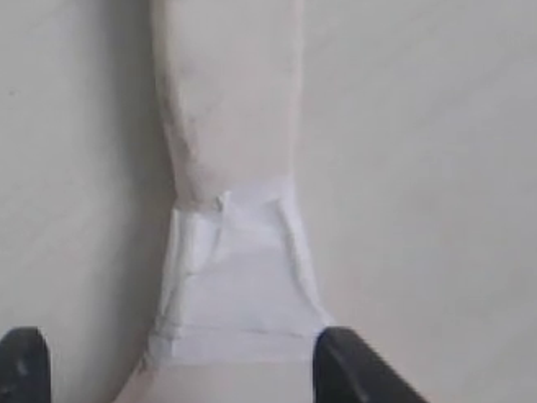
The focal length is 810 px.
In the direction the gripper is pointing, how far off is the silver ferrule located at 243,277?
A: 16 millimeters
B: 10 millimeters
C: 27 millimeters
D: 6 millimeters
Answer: C: 27 millimeters
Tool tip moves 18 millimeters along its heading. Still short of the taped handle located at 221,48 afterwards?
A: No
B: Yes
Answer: B: Yes
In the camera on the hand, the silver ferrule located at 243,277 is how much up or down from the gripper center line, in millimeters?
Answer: Up: 4 millimeters.
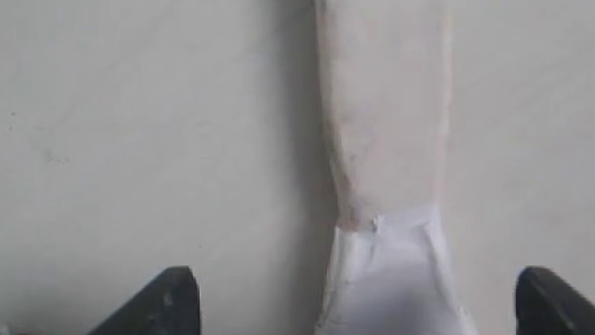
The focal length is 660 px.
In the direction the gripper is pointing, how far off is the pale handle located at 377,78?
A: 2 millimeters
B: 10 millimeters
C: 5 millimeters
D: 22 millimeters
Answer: D: 22 millimeters
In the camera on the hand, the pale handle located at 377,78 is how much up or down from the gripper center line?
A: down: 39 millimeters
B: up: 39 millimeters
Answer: B: up: 39 millimeters
